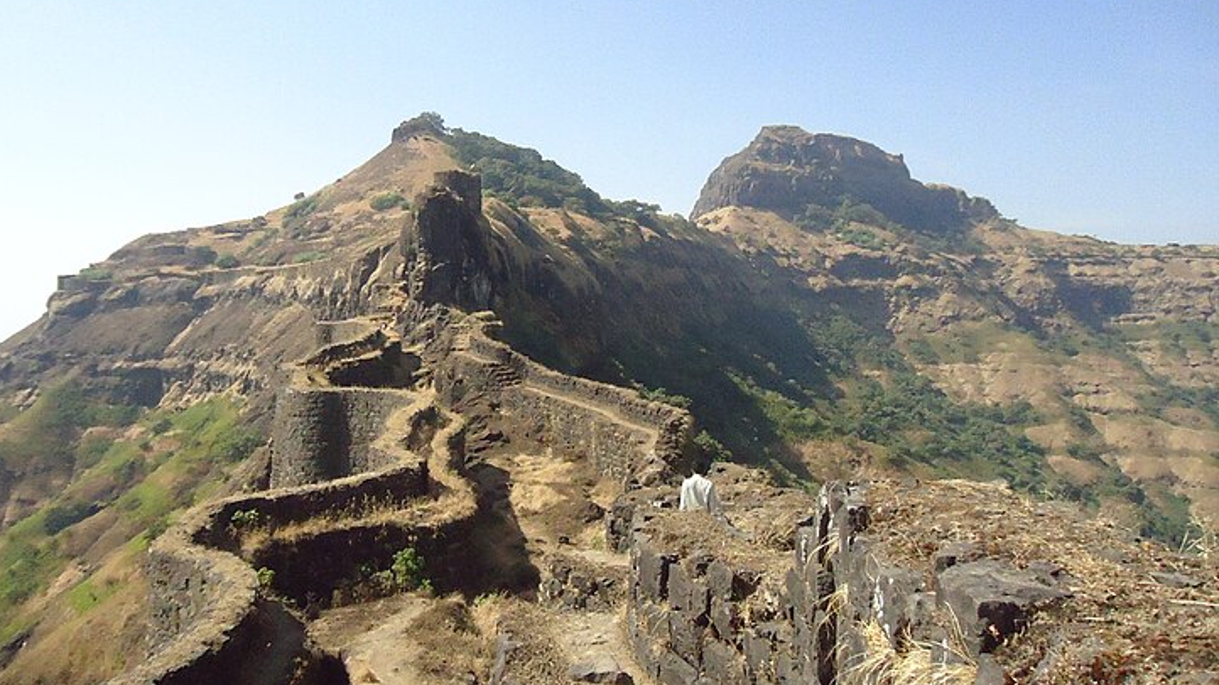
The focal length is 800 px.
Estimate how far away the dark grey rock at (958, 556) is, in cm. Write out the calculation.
Edge pixels: (932, 566), (981, 548)
Physical size ~ 31.7 cm
Apparent size = sqrt((981 - 932)**2 + (566 - 548)**2) = 52 px
Depth = focal length * physical size / apparent size = 800 * 31.7 / 52 = 487.7 cm
